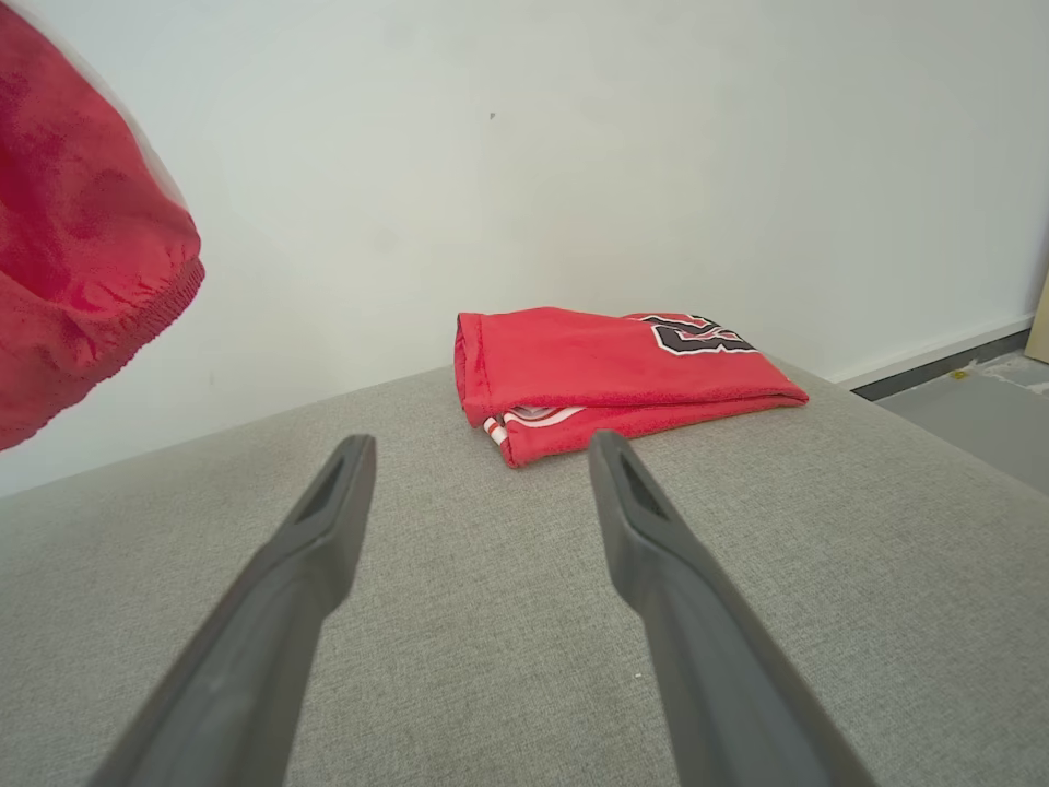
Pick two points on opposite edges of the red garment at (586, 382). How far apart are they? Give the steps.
Physical span ≈ 21.5 cm
Endpoints: (458, 392), (775, 369)
Span in the image = sqrt((775 - 458)^2 + (392 - 369)^2) = 318 px
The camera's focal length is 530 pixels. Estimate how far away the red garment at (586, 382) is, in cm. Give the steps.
Distance from the camera = focal length * physical span / span in the image = 530 * 21.5 / 318 = 35.8 cm
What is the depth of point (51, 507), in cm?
39.0
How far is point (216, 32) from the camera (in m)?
0.481
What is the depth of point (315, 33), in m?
0.500
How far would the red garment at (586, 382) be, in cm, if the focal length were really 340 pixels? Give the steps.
Distance from the camera = focal length * physical span / span in the image = 340 * 21.5 / 318 = 23.0 cm
